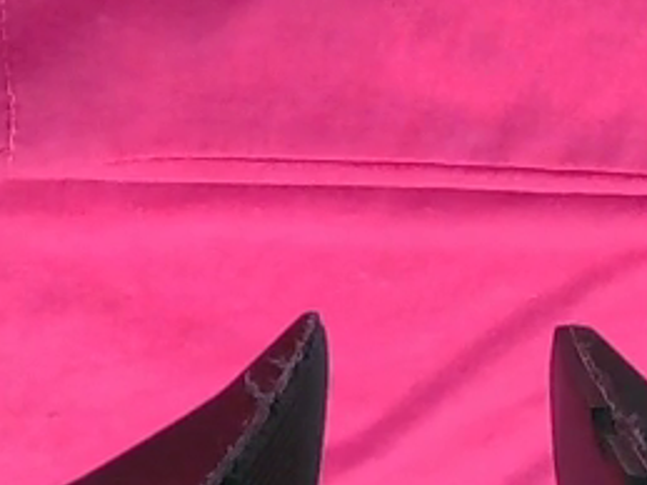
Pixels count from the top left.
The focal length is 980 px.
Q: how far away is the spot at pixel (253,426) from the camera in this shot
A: 10.2 cm
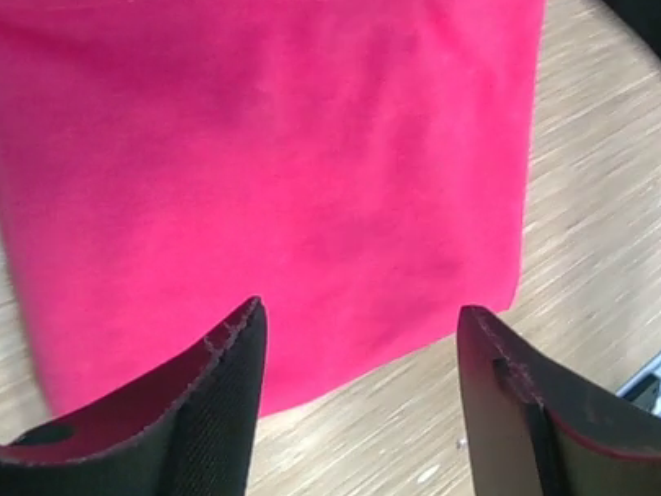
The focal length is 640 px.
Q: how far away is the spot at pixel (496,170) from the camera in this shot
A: 27.6 cm
